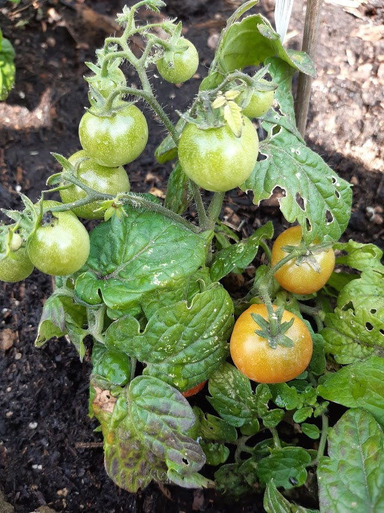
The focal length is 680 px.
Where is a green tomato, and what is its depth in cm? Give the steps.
Pixel: (218, 155)
Edges: (179, 158), (258, 153)
Span in pixels = √((258 − 179)² + (158 − 153)²) = 79 px
Actual span ≈ 2.7 cm
Depth = focal length × actual span ÷ span in pixels = 680 × 2.7 ÷ 79 = 23.2 cm
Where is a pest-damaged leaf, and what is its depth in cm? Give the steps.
Pixel: (137, 258)
Edges: (75, 285), (201, 235)
Span in pixels = √((201 − 75)² + (285 − 235)²) = 136 px
Actual span ≈ 5.6 cm
Depth = focal length × actual span ÷ span in pixels = 680 × 5.6 ÷ 136 = 28.0 cm
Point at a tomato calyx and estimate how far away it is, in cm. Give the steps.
Pixel: (274, 328)
Edges: (252, 313), (291, 346)
Span in pixels = √((291 − 252)² + (346 − 313)²) = 51 px
Actual span ≈ 2.0 cm
Depth = focal length × actual span ÷ span in pixels = 680 × 2.0 ÷ 51 = 26.7 cm
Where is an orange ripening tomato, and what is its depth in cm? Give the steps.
Pixel: (266, 355)
Edges: (230, 337), (309, 360)
Span in pixels = √((309 − 230)² + (360 − 337)²) = 82 px
Actual span ≈ 3.3 cm
Depth = focal length × actual span ÷ span in pixels = 680 × 3.3 ÷ 82 = 27.4 cm
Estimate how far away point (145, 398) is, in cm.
27.9
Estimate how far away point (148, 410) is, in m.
0.277
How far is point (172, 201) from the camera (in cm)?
32.0
